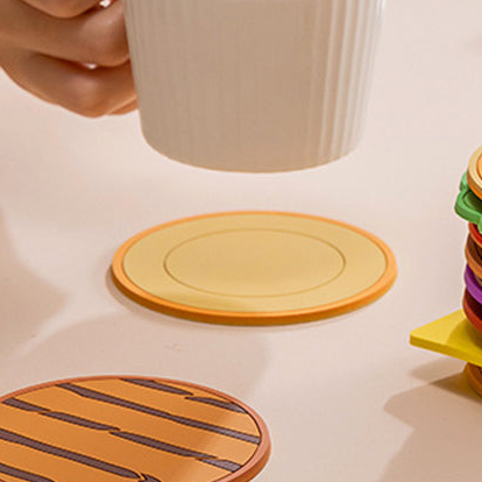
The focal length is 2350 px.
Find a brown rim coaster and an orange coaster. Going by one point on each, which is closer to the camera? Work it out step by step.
Brown rim coaster: pixel (254, 267), depth ≈ 86.3 cm
Orange coaster: pixel (113, 445), depth ≈ 74.3 cm
Compare the depths: 74.3 < 86.3
Closer: orange coaster
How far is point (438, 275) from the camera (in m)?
0.868
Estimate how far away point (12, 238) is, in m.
0.889
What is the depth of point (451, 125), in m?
1.000
